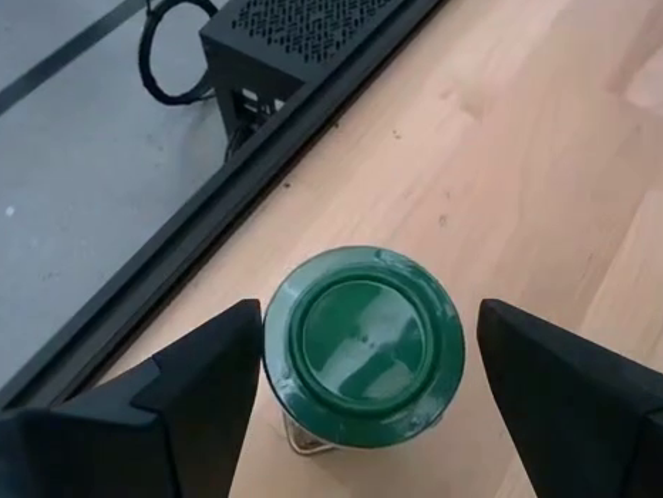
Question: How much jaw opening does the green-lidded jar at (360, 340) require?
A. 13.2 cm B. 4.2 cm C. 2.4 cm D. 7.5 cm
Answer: B

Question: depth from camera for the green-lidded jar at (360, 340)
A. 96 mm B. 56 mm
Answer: A

